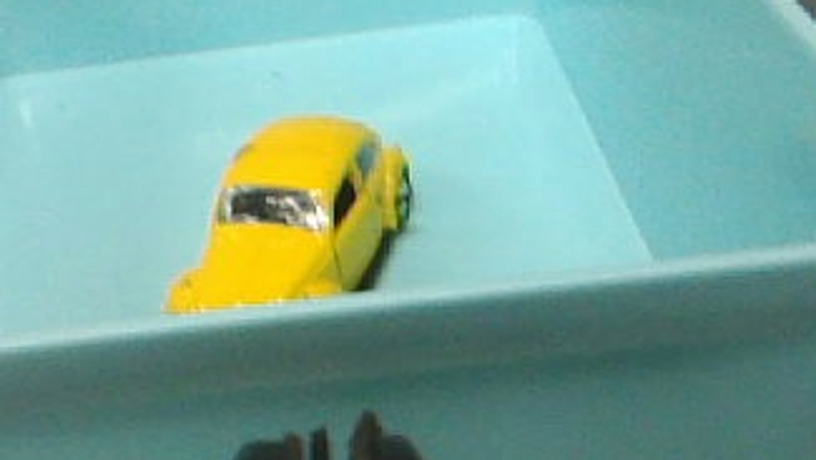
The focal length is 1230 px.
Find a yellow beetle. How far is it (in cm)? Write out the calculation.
Location: (312, 194)
Edges: (220, 195), (370, 266)
Apparent span = sqrt((370 - 220)**2 + (266 - 195)**2) = 166 px
Actual span ~ 4.6 cm
Distance from the camera = focal length * actual span / apparent span = 1230 * 4.6 / 166 = 34.1 cm
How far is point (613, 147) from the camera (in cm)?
38.6
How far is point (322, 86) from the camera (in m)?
0.46
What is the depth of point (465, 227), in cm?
37.5
